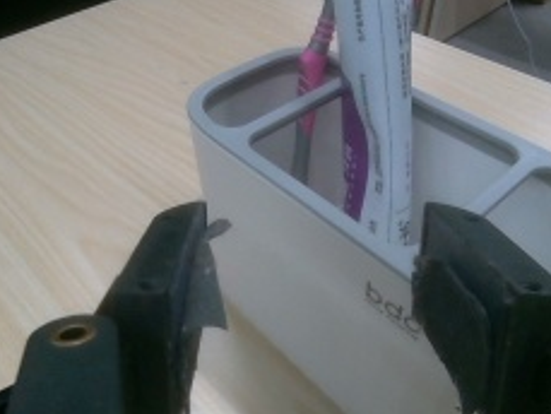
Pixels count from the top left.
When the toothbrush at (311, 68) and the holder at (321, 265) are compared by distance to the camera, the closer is the holder.
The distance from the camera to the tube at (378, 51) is 0.179 metres.
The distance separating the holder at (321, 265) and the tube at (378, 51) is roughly 0.076 metres.
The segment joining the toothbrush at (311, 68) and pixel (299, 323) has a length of 0.107 metres.
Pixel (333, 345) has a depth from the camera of 0.201 metres.
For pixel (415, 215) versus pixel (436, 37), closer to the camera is pixel (415, 215).
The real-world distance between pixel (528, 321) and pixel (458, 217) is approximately 0.028 metres.
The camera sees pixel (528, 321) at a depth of 0.071 metres.
